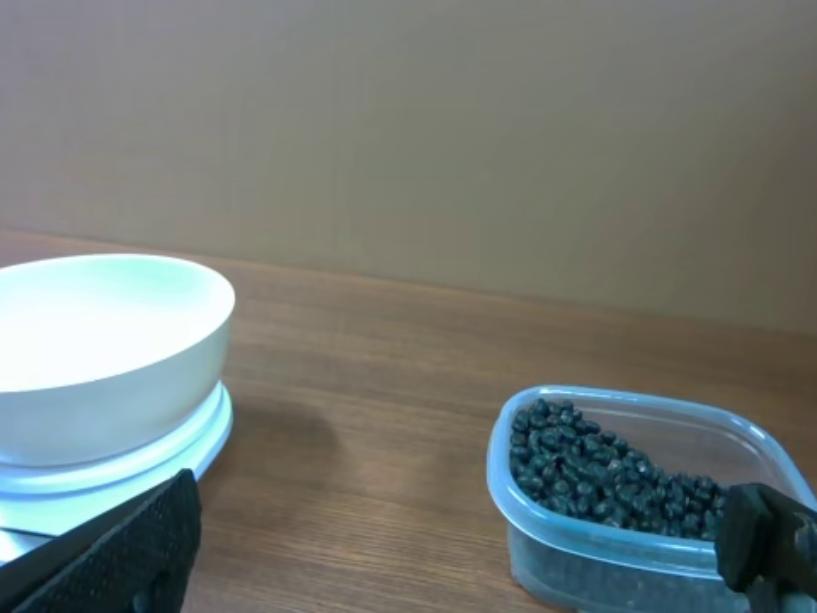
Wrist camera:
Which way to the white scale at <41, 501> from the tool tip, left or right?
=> left
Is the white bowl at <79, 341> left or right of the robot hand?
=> left
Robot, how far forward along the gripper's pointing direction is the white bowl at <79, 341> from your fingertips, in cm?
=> 25.0 centimetres
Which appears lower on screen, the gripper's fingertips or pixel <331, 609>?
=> pixel <331, 609>
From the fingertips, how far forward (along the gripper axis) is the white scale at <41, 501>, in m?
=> 0.141 metres
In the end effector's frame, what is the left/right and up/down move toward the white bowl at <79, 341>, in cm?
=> left by 26.4 centimetres and down by 10.3 centimetres
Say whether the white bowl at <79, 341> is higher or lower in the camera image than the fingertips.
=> higher
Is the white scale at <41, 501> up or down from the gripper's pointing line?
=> down
